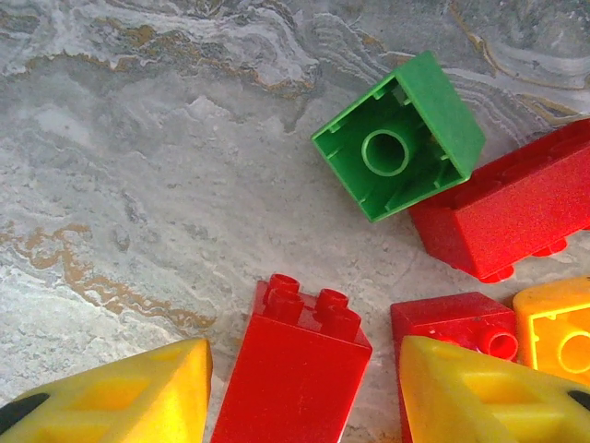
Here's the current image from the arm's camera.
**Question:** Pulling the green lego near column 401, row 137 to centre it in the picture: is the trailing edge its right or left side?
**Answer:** Right

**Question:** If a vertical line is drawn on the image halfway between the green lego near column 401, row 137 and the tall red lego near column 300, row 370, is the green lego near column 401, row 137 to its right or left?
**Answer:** Right

